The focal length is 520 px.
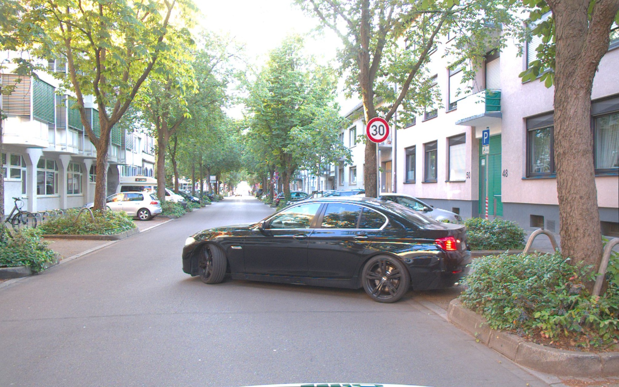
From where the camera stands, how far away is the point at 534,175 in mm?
16930

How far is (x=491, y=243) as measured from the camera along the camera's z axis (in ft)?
41.0

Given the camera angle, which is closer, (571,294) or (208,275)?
(571,294)

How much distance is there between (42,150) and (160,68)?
14.4 metres

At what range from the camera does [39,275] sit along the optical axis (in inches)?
394

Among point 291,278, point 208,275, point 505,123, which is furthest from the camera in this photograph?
point 505,123

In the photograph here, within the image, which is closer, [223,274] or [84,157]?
[223,274]

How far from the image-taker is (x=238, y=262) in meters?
8.39

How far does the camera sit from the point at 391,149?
33.3m

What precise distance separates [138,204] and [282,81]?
1314cm

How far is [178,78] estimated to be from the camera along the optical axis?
18502 mm

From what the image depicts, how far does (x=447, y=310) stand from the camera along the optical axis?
7112mm

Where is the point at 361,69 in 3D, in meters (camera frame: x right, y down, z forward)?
(1.22, -3.01, 13.60)

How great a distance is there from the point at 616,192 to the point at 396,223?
8321 millimetres

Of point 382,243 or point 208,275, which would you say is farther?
point 208,275

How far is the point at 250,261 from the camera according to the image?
837 cm

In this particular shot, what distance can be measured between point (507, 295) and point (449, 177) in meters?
18.3

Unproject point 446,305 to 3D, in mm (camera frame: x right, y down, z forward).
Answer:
(1799, 1501, 7101)

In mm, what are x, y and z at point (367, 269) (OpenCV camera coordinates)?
(763, 1093, 7523)

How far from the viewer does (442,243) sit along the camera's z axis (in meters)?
7.28

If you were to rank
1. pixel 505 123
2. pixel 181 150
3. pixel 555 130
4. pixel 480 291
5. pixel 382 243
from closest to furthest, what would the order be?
pixel 480 291 < pixel 382 243 < pixel 555 130 < pixel 505 123 < pixel 181 150

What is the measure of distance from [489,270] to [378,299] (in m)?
1.88

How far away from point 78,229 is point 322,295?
1208 cm
